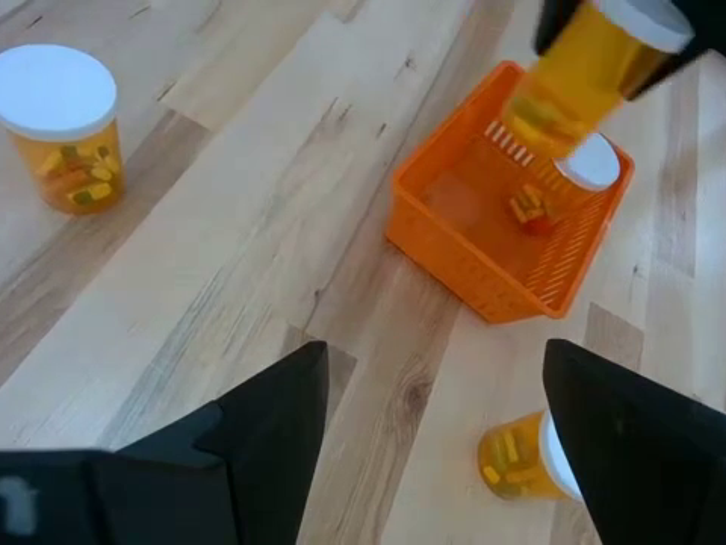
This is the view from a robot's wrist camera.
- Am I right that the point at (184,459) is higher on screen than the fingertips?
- No.
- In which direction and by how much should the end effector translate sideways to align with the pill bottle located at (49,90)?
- Roughly 14.7 centimeters to the left for the pill bottle located at (49,90).
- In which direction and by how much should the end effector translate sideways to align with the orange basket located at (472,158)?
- Roughly 4.3 centimeters to the right for the orange basket.
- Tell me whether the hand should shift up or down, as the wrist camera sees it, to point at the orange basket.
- Up, in the image.
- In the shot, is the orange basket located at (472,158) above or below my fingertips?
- The orange basket located at (472,158) appears above the fingertips in the shot.
